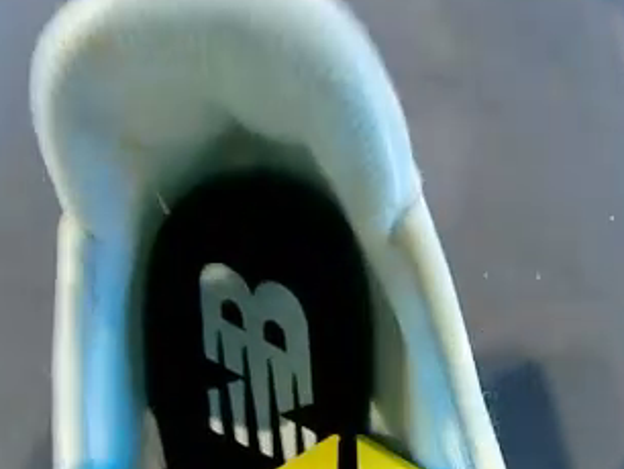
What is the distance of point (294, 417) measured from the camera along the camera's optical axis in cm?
10.8

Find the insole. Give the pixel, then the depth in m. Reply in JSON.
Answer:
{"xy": [257, 355], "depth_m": 0.109}

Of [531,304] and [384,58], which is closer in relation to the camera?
[531,304]

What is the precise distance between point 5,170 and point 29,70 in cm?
5.4

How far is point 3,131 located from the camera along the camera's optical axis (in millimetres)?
165

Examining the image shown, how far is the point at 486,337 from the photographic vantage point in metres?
0.150

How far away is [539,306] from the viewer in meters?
0.154

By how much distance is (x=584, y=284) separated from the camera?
6.16 inches

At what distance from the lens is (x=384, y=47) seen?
0.583 ft

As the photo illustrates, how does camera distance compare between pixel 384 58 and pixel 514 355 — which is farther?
pixel 384 58

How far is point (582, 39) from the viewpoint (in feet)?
0.619

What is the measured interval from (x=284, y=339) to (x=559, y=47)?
0.662 feet

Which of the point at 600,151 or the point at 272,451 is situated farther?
the point at 600,151

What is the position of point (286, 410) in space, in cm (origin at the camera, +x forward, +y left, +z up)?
(10.8, 0.7, -4.7)

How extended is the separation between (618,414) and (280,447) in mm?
151

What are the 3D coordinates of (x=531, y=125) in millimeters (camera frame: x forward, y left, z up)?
(173, -97, 51)

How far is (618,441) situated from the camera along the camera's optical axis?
140 millimetres

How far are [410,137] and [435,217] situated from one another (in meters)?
0.034
